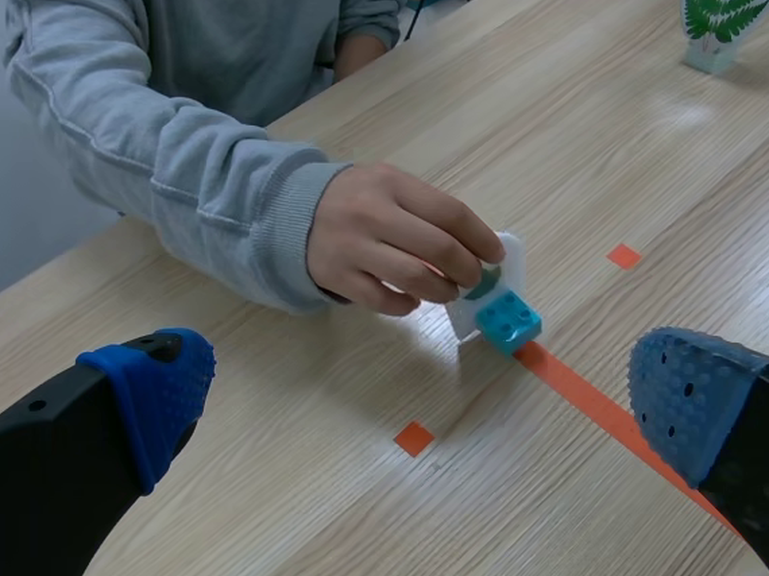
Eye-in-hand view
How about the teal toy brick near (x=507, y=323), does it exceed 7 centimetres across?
no
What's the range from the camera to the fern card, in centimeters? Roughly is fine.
49 centimetres
